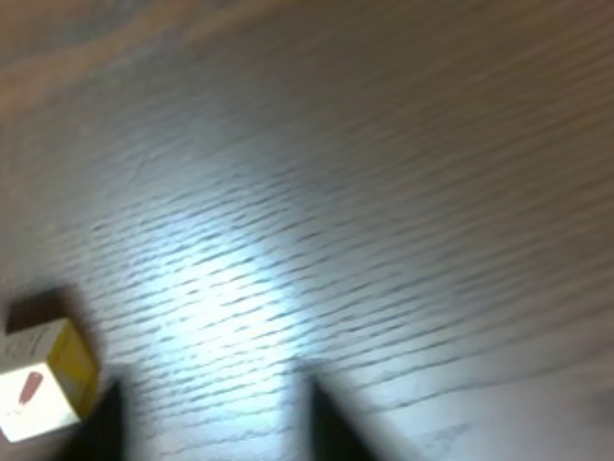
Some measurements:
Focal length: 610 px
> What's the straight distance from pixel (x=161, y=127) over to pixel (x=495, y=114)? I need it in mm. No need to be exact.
approx. 110 millimetres
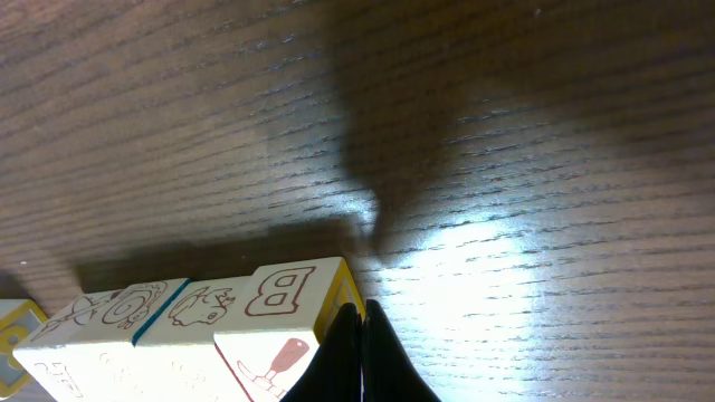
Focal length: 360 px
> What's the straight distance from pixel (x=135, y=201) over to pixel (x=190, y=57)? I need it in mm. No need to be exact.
approx. 55 millimetres
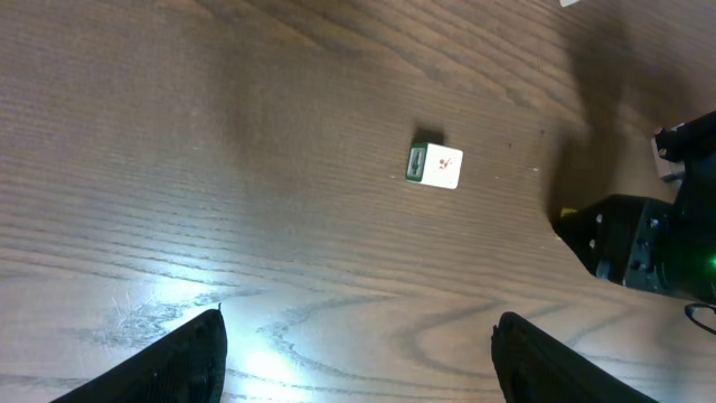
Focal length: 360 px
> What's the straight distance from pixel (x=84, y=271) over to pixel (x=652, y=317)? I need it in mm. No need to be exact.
approx. 553 millimetres
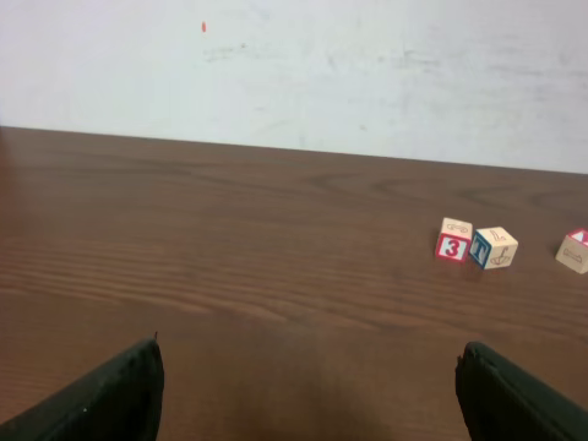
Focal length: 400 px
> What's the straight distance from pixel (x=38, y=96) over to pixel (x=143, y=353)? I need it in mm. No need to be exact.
approx. 677 millimetres
